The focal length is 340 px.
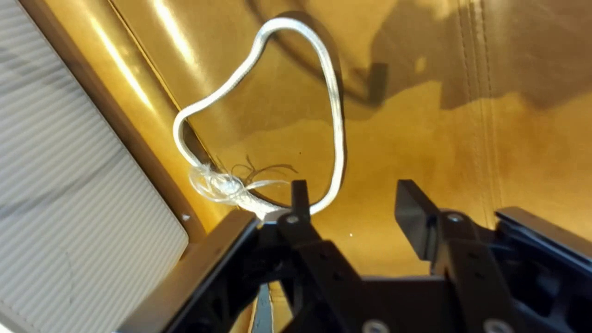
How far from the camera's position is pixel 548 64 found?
19.8cm

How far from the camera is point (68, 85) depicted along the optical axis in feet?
0.905

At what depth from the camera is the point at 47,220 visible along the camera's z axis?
0.792 ft

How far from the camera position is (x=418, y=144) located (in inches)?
9.71

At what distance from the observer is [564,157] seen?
0.225 metres

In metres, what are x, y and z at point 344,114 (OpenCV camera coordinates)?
(0.035, -0.039, 0.249)

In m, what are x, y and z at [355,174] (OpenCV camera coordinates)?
(0.048, 0.005, 0.276)

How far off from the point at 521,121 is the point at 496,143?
2.0 cm

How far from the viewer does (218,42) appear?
24.3cm

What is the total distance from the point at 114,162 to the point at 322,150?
0.606ft

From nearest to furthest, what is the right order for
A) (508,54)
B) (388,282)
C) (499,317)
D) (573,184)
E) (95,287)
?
(499,317) → (388,282) → (508,54) → (573,184) → (95,287)

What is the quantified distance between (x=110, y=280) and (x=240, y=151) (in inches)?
5.84

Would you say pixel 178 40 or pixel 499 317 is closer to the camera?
pixel 499 317

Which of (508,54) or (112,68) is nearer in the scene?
(508,54)

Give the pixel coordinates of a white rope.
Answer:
(339, 138)

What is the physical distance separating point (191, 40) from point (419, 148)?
7.23 inches

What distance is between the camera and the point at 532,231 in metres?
0.111

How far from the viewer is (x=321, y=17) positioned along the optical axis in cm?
21.6
